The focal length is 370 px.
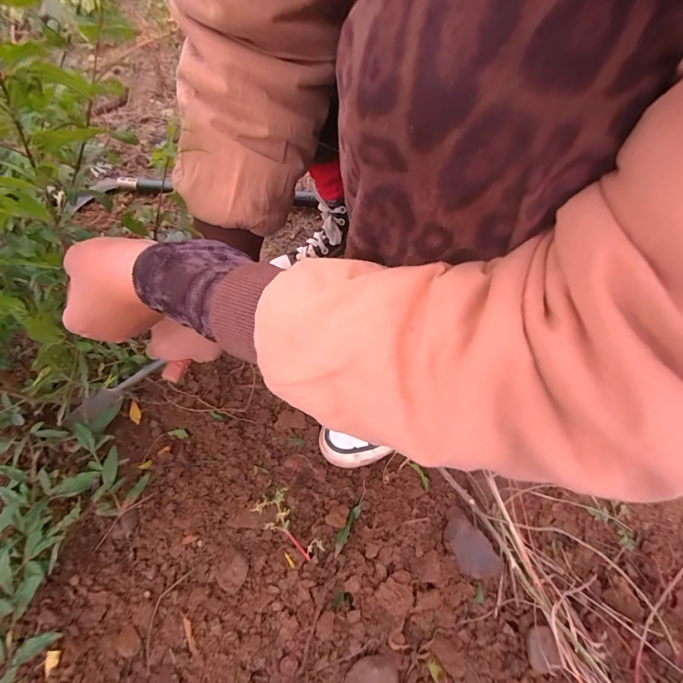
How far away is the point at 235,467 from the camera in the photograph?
422 mm

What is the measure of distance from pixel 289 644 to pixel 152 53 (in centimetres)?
63.2

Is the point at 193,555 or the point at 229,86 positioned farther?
the point at 193,555

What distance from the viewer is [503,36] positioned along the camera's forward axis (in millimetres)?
89

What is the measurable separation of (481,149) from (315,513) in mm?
384

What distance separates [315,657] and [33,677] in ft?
0.824

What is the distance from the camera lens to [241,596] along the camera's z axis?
0.345 metres

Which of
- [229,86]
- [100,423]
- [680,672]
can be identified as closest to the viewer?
[229,86]

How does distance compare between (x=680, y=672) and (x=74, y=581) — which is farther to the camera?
(x=74, y=581)

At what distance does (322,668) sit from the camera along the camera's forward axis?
12.22 inches

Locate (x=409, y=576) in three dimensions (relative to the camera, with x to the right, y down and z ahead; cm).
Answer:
(6.2, 21.5, 33.5)

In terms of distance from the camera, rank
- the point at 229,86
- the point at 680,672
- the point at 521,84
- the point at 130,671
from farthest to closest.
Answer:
the point at 130,671 → the point at 680,672 → the point at 229,86 → the point at 521,84

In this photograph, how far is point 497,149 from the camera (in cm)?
10.3

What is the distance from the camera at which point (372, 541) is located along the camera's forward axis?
36.5cm

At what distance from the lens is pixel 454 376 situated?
12.7 centimetres

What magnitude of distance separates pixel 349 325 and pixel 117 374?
42.5 cm

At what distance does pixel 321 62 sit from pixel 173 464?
0.436 metres

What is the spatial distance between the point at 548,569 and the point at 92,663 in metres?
0.427

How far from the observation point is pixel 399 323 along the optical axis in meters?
0.140

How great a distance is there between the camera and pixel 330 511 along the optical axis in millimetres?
396

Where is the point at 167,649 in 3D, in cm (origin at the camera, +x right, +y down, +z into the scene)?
(-16.0, 28.4, 33.8)

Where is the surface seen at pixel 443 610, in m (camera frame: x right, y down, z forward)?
(0.092, 0.243, 0.331)

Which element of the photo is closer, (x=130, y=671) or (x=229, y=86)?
(x=229, y=86)
